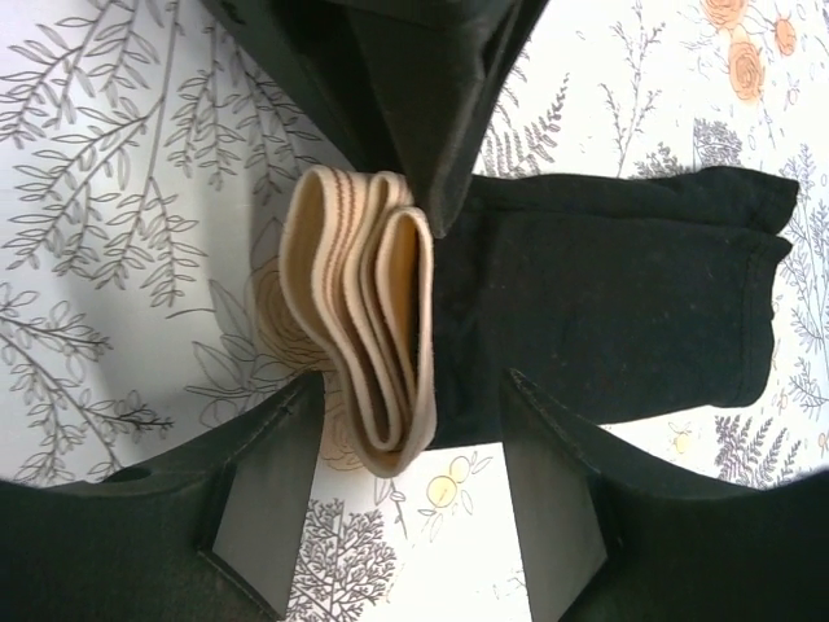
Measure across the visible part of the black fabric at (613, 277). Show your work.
Physical size ≈ 9.8 cm
Opposite edges: (609, 178), (619, 422)
Apparent size = √((619 − 609)² + (422 − 178)²) = 244 px
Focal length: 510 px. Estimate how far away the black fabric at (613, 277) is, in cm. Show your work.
Depth = focal length × physical size ÷ apparent size = 510 × 9.8 ÷ 244 = 20.5 cm
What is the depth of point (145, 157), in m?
0.129
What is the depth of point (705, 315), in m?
0.210
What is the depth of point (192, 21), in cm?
13.1
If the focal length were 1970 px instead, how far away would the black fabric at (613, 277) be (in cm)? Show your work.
Depth = focal length × physical size ÷ apparent size = 1970 × 9.8 ÷ 244 = 79.1 cm
